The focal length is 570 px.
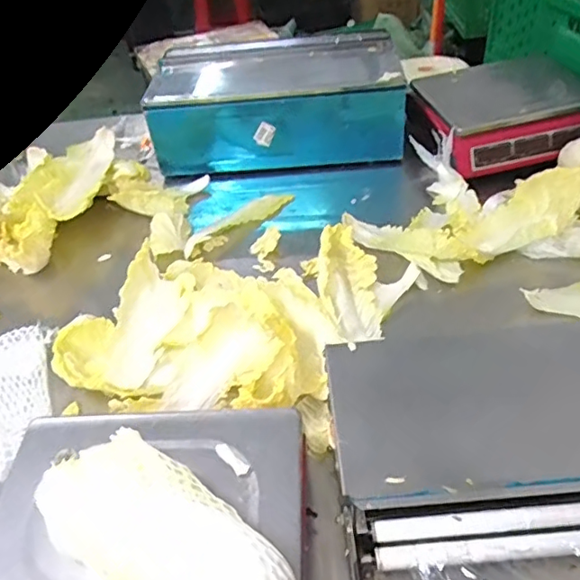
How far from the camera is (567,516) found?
1.465 feet

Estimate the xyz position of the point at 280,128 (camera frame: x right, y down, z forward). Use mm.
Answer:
(-18, -314, 1102)

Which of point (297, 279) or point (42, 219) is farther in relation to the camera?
point (42, 219)

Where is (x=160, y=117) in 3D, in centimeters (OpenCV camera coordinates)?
(-24.3, -32.5, 106.7)

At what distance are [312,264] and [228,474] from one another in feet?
1.41

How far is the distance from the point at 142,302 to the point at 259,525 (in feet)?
1.32

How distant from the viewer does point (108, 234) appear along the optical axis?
1030 mm

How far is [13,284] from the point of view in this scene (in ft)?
3.22

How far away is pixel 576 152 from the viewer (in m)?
0.90

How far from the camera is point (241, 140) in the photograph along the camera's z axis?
115.1 cm

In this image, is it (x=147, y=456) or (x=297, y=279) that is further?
(x=297, y=279)

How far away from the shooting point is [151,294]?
32.13 inches

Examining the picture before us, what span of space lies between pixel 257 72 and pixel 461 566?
3.257 feet

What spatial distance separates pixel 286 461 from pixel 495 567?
0.21 meters

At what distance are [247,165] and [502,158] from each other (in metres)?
0.49

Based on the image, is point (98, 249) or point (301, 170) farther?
point (301, 170)

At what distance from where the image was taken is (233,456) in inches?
21.98

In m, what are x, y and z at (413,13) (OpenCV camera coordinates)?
(0.556, -1.244, 2.547)

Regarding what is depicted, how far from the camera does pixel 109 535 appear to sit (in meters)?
0.48

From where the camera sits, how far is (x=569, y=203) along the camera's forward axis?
2.846 feet

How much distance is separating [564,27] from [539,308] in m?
0.57

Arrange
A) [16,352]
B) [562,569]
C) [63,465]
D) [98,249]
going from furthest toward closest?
[98,249] → [16,352] → [63,465] → [562,569]

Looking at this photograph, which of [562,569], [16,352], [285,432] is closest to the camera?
[562,569]
